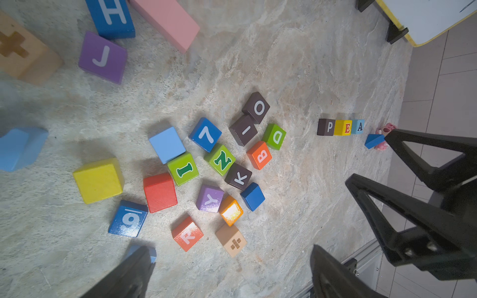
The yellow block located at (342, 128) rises 1.9 centimeters from the tabletop.
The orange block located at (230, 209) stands 1.9 centimeters high.
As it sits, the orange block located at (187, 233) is 1.5 centimeters tall.
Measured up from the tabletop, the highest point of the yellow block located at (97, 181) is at 2.9 centimeters.
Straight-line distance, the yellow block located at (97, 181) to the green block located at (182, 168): 7.6 centimeters.
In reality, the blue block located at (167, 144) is 2.8 centimeters wide.
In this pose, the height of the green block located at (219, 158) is 1.9 centimeters.
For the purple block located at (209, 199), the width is 3.1 centimeters.
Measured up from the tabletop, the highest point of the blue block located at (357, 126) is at 1.9 centimeters.
